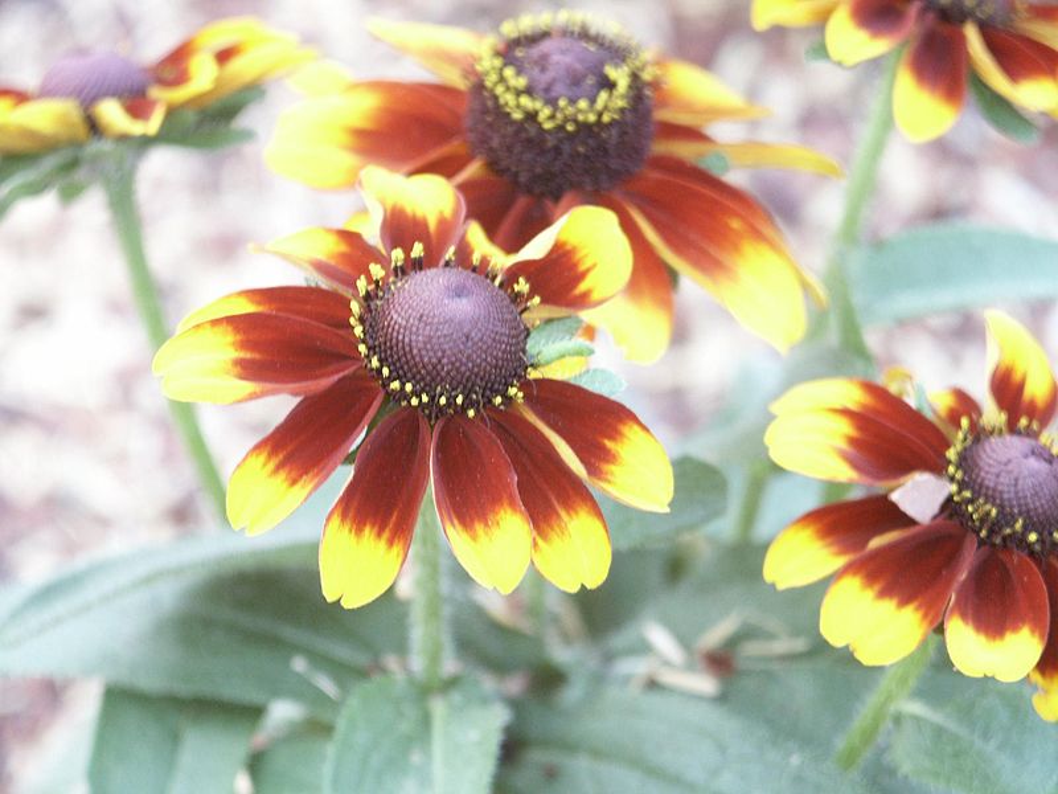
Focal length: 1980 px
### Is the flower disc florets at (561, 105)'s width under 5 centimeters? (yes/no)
yes

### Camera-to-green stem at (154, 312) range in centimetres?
around 26.2 centimeters

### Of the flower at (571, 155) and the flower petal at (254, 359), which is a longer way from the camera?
the flower

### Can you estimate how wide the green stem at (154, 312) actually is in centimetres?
around 0.3 centimeters

